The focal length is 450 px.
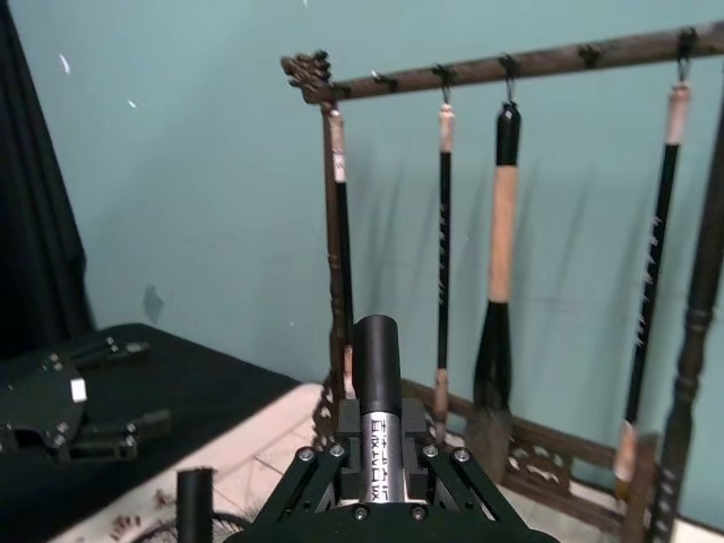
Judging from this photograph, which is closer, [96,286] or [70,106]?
[70,106]

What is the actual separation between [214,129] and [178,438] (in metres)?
0.382

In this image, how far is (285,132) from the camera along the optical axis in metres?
0.518

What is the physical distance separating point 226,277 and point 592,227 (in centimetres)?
48.2

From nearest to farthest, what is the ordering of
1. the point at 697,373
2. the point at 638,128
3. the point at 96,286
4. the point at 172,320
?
the point at 697,373, the point at 638,128, the point at 172,320, the point at 96,286

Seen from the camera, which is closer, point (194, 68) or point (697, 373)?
point (697, 373)

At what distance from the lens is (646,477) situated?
0.853 feet

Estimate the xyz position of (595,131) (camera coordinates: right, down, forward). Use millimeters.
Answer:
(181, -110, 343)

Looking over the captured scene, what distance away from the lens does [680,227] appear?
0.325 meters

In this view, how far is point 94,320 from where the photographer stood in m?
0.956

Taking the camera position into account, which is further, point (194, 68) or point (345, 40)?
point (194, 68)

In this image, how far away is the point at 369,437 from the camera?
14.9cm

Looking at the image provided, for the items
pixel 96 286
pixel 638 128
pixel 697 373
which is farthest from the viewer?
pixel 96 286

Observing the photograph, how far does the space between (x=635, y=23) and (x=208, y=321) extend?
64.2 cm

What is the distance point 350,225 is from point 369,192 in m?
0.047

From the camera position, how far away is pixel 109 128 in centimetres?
72.3

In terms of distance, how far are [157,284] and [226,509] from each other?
0.499 meters

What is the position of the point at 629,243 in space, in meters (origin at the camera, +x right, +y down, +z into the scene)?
(0.210, -0.023, 0.348)

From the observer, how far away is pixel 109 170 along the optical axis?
2.485 ft

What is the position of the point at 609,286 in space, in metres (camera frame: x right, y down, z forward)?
(0.203, 0.011, 0.364)

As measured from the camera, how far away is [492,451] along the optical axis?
0.306 metres

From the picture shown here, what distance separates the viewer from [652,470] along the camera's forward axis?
0.847ft

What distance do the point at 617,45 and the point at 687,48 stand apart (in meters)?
0.028
